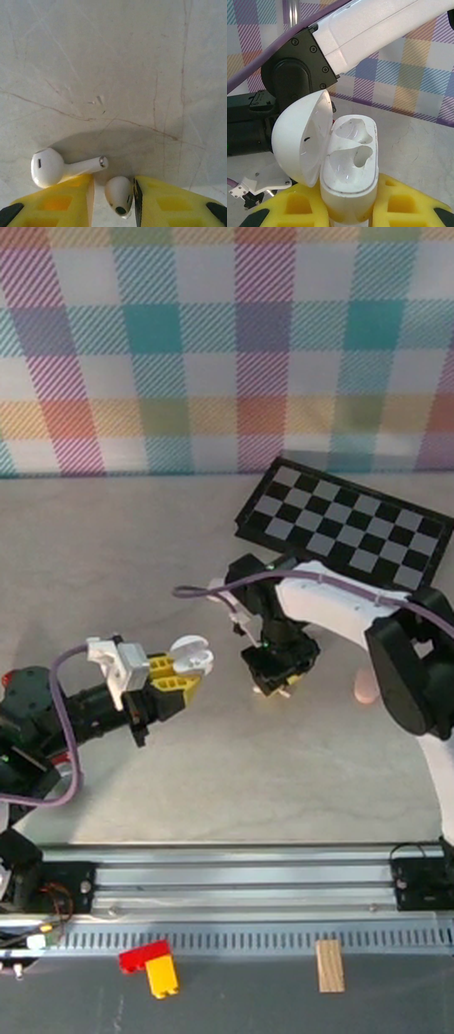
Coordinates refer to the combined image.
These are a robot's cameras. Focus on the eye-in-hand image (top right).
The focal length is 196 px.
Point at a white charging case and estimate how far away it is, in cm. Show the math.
Pixel: (351, 168)
Endpoints: (289, 106), (376, 193)
Span in the image = √((376 − 289)² + (193 − 106)²) = 123 px
Physical span ≈ 4.2 cm
Depth = focal length × physical span ÷ span in the image = 196 × 4.2 ÷ 123 = 6.7 cm
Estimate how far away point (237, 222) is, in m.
0.308
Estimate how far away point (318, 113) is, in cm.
7.7
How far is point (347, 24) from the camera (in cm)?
18.1
